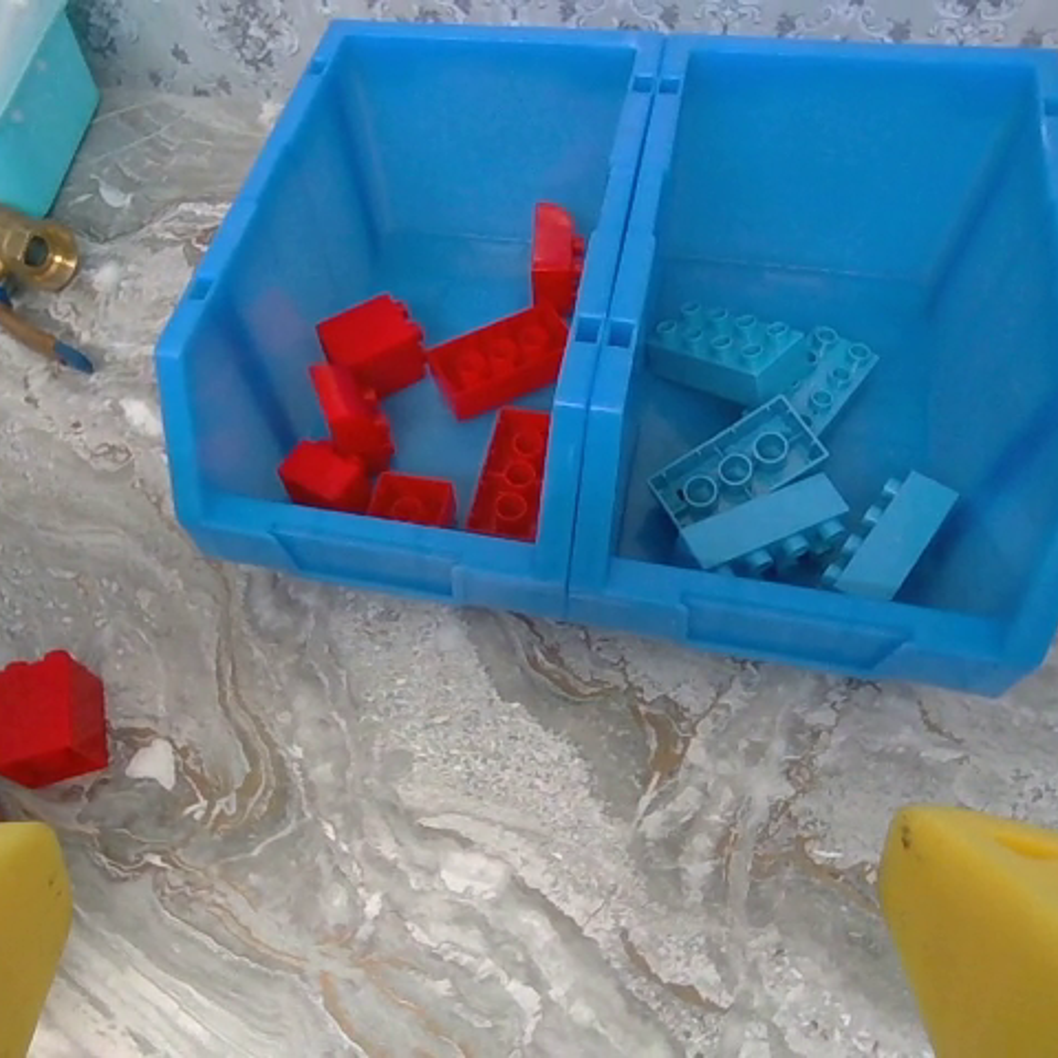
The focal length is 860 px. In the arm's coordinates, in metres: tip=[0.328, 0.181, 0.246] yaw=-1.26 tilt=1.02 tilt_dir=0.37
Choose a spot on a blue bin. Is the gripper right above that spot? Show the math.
Blue bin: at (417, 552)
Going straight down, the gripper lands at: (543, 1006)
Gap right in the image ≈ -0.034 m
Gap up in the image ≈ 0.143 m
Image right, in the arm's axes = (cos(yaw), sin(yaw)) = (cos(-1.26), sin(-1.26)) = (0.306, -0.952)
Image up, in the arm's axes = (-sin(yaw), cos(yaw)) = (0.952, 0.306)
Move = gap right * image right + gap up * image up = -0.034 * (0.306, -0.952) + 0.143 * (0.952, 0.306) = (0.126, 0.076) m
Goal = tip + move = (0.328, 0.181) + (0.126, 0.076) = (0.454, 0.257) m
Distance to move = sqrt(0.126^2 + 0.076^2) = 0.147 m
Lined up (within 0.02 m)? 0.147 >= 0.02, so no
